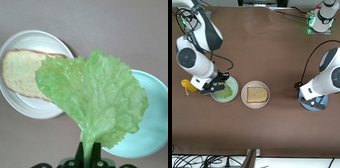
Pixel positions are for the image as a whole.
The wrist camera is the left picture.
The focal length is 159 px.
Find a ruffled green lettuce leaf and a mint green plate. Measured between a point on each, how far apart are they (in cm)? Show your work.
Ruffled green lettuce leaf: pixel (96, 98), depth ≈ 14.6 cm
Mint green plate: pixel (157, 119), depth ≈ 35.4 cm
Difference across the image ≈ 14.2 cm
Depth difference = 35.4 - 14.6 = 20.8 cm
Total distance = sqrt(difference across the image^2 + depth difference^2) = sqrt(14.2^2 + 20.8^2) = 25.2 cm
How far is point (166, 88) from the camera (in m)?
0.319
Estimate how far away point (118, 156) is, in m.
0.395
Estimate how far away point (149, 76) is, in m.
0.320
